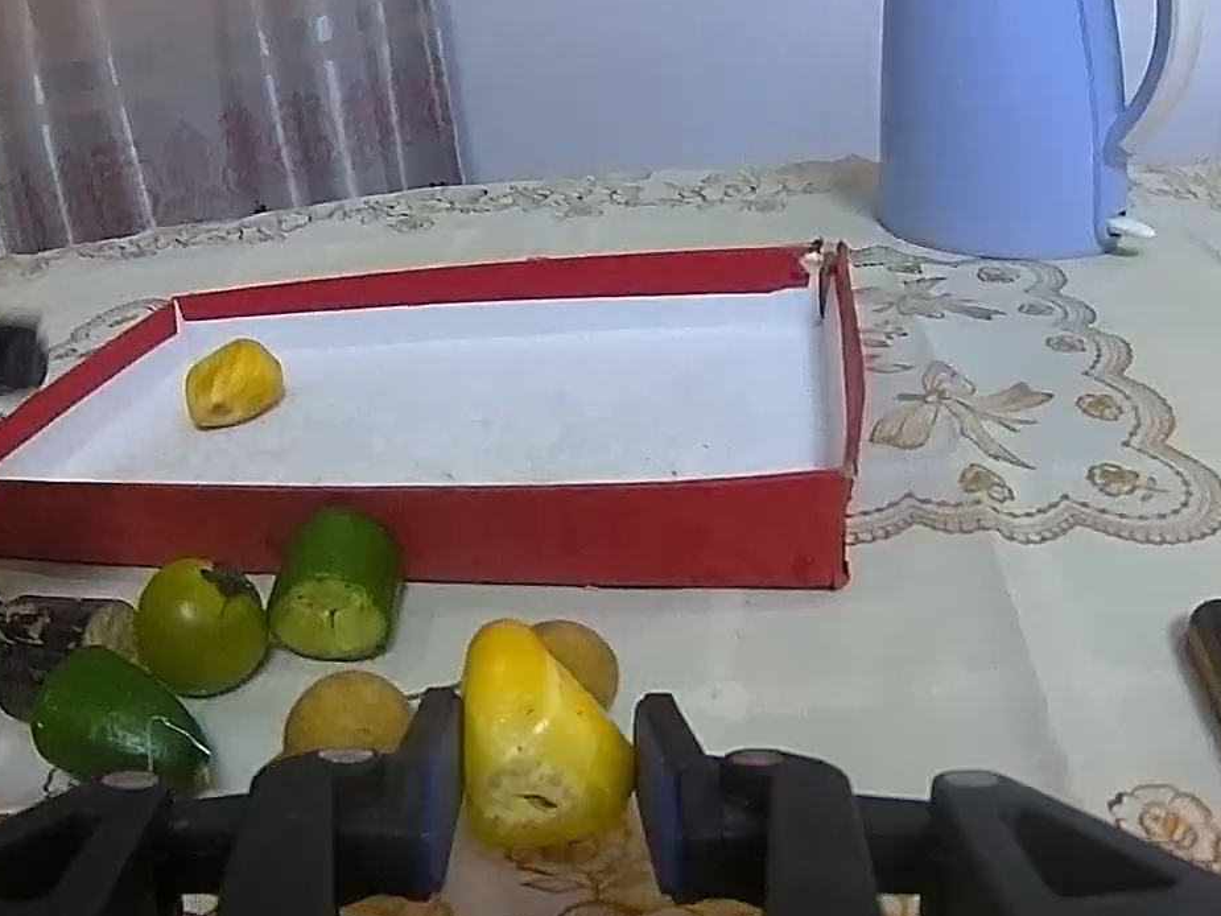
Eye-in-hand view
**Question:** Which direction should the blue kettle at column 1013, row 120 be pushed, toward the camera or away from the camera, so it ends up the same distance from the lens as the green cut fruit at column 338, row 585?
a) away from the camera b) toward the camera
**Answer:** b

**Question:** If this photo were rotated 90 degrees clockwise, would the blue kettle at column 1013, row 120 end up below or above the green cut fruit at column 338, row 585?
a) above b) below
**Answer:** b

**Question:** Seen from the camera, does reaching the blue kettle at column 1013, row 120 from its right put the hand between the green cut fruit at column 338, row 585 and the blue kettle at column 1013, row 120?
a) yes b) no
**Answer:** b

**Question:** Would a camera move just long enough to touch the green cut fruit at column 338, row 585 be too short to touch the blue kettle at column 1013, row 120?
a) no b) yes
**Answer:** b

